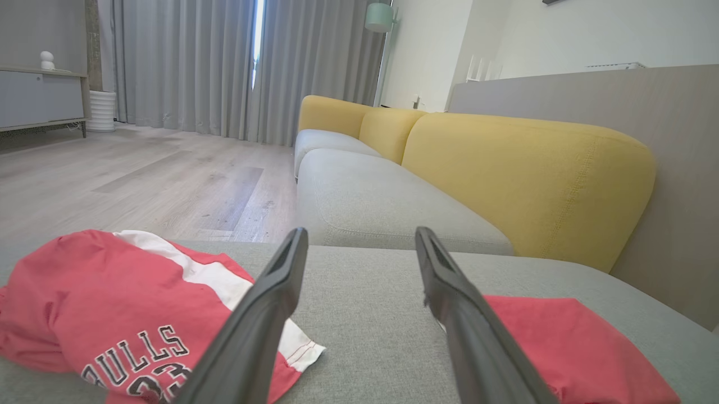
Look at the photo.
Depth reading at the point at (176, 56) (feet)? 9.7 feet
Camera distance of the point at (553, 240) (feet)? 2.4 feet
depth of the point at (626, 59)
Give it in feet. 3.4 feet
